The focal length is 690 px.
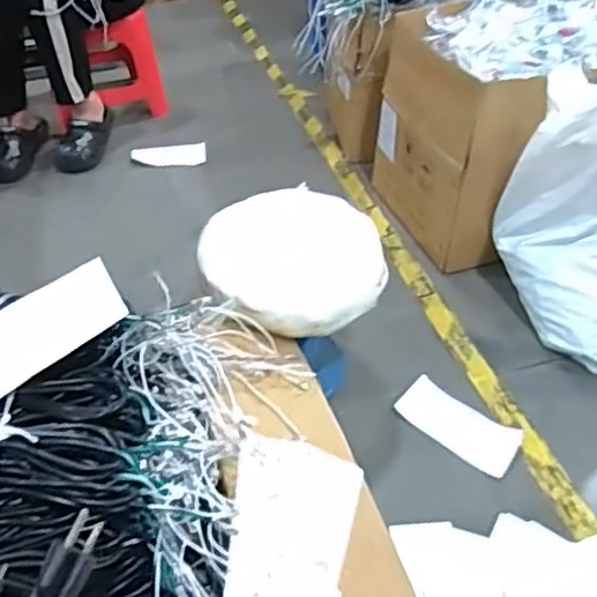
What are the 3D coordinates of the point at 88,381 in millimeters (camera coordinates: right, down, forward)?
(-226, 87, 755)

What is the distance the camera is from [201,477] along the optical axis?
78.1cm

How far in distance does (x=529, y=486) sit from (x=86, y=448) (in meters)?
0.696

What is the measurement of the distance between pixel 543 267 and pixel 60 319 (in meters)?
0.901

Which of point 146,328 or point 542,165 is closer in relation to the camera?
point 146,328

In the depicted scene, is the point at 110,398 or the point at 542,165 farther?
the point at 542,165

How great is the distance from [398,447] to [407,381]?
0.425 ft

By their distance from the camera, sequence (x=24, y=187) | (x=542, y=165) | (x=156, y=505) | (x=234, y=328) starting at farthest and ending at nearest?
1. (x=24, y=187)
2. (x=542, y=165)
3. (x=234, y=328)
4. (x=156, y=505)

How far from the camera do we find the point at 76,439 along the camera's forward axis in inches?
27.68

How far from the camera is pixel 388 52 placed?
4.943 ft

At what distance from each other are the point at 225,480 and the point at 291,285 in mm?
307

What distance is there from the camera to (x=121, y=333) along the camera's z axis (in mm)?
763

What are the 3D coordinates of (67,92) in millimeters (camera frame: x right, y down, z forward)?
(-586, -520, 1677)

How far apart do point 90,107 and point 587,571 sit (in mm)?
1448

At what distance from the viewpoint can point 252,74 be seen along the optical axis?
2142 mm

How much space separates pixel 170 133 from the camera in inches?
73.35

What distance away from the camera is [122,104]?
6.308 ft

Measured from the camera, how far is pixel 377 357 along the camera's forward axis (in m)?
1.267

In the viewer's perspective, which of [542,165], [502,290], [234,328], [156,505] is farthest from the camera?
[502,290]

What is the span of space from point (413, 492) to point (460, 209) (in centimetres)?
56.8

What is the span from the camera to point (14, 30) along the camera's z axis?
5.141 ft

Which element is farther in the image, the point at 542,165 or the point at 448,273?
the point at 448,273

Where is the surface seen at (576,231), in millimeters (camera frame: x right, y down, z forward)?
(504, -125, 1272)
